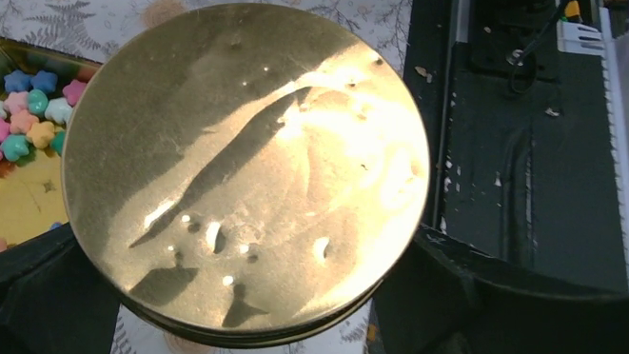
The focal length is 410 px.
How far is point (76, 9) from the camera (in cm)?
42.0
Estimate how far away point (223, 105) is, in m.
0.094
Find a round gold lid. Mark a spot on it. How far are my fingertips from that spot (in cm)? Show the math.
Where the fingertips would meet: at (249, 203), depth ≈ 14.9 cm
Round gold lid: at (245, 157), depth ≈ 8.9 cm
Ahead = object depth - fingertip depth = 8.9 - 14.9 = -6.0 cm
Right of the fingertips ≈ 0.0 cm
Down from the fingertips ≈ -1.7 cm
Straight-line distance = √(ahead² + right² + down²) = √((-6.0)² + 0.0² + (-1.7)²) = 6.2 cm
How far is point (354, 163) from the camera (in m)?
0.088
